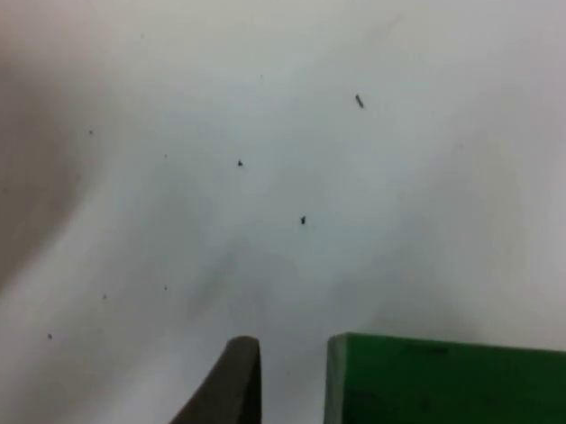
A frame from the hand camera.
> Is the surface at (x=359, y=350) set back farther from the camera than the surface at (x=561, y=49)?
No
> Quick one: depth of the surface at (x=184, y=221)? Answer in a sentence.
Seen from the camera, the surface at (x=184, y=221) lies at a depth of 17.4 cm.
> Is the surface at (x=274, y=69) more distant from the camera than 10 cm?
Yes
